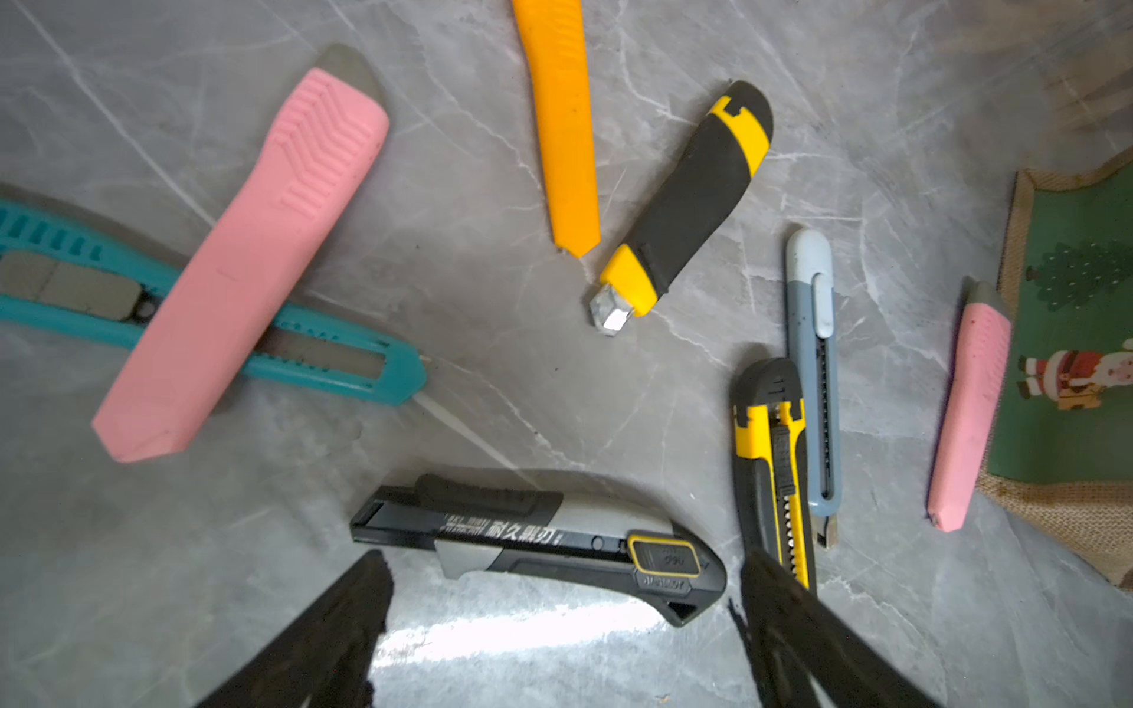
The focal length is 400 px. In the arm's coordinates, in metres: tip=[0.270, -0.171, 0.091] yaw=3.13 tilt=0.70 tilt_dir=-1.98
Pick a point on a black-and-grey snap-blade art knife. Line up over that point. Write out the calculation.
Black-and-grey snap-blade art knife: pixel (533, 539)
Going straight down, the gripper lands at: (511, 515)
Error right in the image ≈ 0.010 m
Error up in the image ≈ -0.011 m
Image right, in the arm's axes = (cos(yaw), sin(yaw)) = (cos(3.13), sin(3.13)) = (-1.000, 0.012)
Image up, in the arm's axes = (-sin(yaw), cos(yaw)) = (-0.012, -1.000)
Move = error right · image right + error up · image up = 0.010 · (-1.000, 0.012) + (-0.011) · (-0.012, -1.000) = (-0.010, 0.011) m
Target = tip + move = (0.270, -0.171) + (-0.010, 0.011) = (0.260, -0.160) m
Distance to move = √((-0.010)² + 0.011²) = 0.015 m
Already lined up (within 0.02 m)? 0.015 < 0.02, so yes
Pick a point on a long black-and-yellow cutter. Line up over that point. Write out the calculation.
Long black-and-yellow cutter: pixel (773, 465)
Going straight down, the gripper lands at: (511, 515)
Error right in the image ≈ 0.130 m
Error up in the image ≈ 0.014 m
Image right, in the arm's axes = (cos(yaw), sin(yaw)) = (cos(3.13), sin(3.13)) = (-1.000, 0.012)
Image up, in the arm's axes = (-sin(yaw), cos(yaw)) = (-0.012, -1.000)
Move = error right · image right + error up · image up = 0.130 · (-1.000, 0.012) + 0.014 · (-0.012, -1.000) = (-0.130, -0.012) m
Target = tip + move = (0.270, -0.171) + (-0.130, -0.012) = (0.140, -0.183) m
Distance to move = √((-0.130)² + (-0.012)²) = 0.131 m
Already lined up (within 0.02 m)? 0.131 ≥ 0.02, so no
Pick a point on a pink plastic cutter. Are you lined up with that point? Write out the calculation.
Pink plastic cutter: pixel (245, 258)
Going straight down, the gripper lands at: (511, 515)
Error right in the image ≈ -0.095 m
Error up in the image ≈ 0.085 m
Image right, in the arm's axes = (cos(yaw), sin(yaw)) = (cos(3.13), sin(3.13)) = (-1.000, 0.012)
Image up, in the arm's axes = (-sin(yaw), cos(yaw)) = (-0.012, -1.000)
Move = error right · image right + error up · image up = -0.095 · (-1.000, 0.012) + 0.085 · (-0.012, -1.000) = (0.094, -0.086) m
Target = tip + move = (0.270, -0.171) + (0.094, -0.086) = (0.364, -0.257) m
Distance to move = √(0.094² + (-0.086)²) = 0.127 m
Lined up (within 0.02 m)? 0.127 ≥ 0.02, so no
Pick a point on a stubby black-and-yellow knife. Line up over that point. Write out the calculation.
Stubby black-and-yellow knife: pixel (693, 202)
Going straight down, the gripper lands at: (511, 515)
Error right in the image ≈ 0.087 m
Error up in the image ≈ 0.136 m
Image right, in the arm's axes = (cos(yaw), sin(yaw)) = (cos(3.13), sin(3.13)) = (-1.000, 0.012)
Image up, in the arm's axes = (-sin(yaw), cos(yaw)) = (-0.012, -1.000)
Move = error right · image right + error up · image up = 0.087 · (-1.000, 0.012) + 0.136 · (-0.012, -1.000) = (-0.089, -0.135) m
Target = tip + move = (0.270, -0.171) + (-0.089, -0.135) = (0.181, -0.306) m
Distance to move = √((-0.089)² + (-0.135)²) = 0.162 m
Already lined up (within 0.02 m)? 0.162 ≥ 0.02, so no
